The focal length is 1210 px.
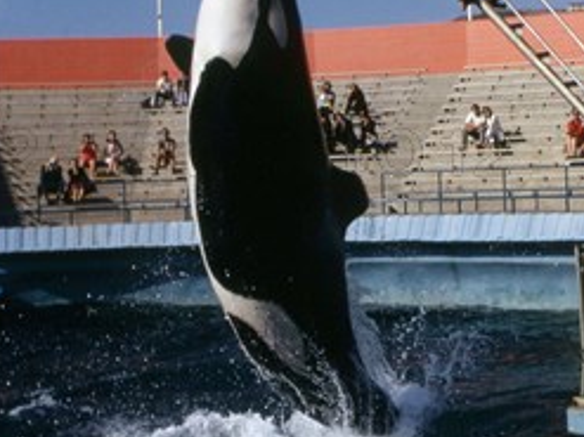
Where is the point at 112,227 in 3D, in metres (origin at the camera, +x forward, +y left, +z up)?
(24.77, 3.57, -0.19)

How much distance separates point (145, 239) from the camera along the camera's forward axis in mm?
24289

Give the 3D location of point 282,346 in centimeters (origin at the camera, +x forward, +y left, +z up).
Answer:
(735, 5, -77)

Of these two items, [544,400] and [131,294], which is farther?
[131,294]

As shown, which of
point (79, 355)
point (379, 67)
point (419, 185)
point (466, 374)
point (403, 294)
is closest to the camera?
point (466, 374)

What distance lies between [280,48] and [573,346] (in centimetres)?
1075

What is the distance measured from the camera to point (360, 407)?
355 inches

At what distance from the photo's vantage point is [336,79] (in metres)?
36.2

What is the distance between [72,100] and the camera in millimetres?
36366

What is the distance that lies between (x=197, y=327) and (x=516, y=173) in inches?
373

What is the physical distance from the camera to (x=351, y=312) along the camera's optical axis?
7.64m

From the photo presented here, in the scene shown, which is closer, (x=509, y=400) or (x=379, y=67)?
(x=509, y=400)

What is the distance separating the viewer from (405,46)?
117 feet

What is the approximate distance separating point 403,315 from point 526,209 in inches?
189

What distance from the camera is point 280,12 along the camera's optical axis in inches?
238

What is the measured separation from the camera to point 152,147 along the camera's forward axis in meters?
33.6

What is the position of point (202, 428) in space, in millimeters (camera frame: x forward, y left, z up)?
(11982, 867, -2052)

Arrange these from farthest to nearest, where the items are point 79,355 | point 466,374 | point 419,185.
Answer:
1. point 419,185
2. point 79,355
3. point 466,374

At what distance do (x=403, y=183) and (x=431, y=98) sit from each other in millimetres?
6241

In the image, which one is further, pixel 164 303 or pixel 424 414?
pixel 164 303

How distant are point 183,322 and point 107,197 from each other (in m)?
9.19

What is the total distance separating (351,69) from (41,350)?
64.3 ft

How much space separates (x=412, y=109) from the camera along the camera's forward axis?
1317 inches
